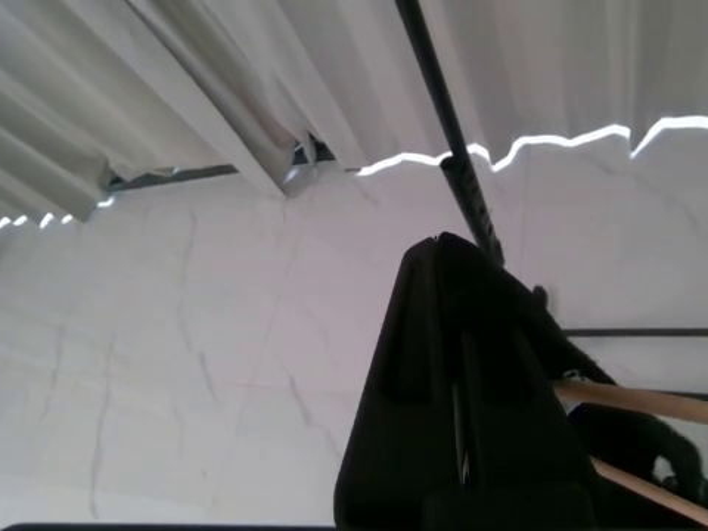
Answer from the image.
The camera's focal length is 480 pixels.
**Straight-line distance, point column 398, row 81 to point column 382, row 208? Give it in m.**
0.41 meters.

**is point column 288, row 50 more distant from the lens than point column 148, row 87
(yes/no)**
No.

**What distance is there between point column 8, row 297 and point column 382, row 264? Give it in m.**
1.81 meters.

**Which one's nearer, point column 8, row 297 or point column 145, row 319?**
Point column 145, row 319.

**What's the depth of point column 382, row 264 in this frame? Give it in m.**
1.51 meters.

**Estimate depth: point column 382, row 208. Give it in m.**
1.62 meters.

**Depth to point column 398, row 81, please. Give it in m.**
1.41 meters.

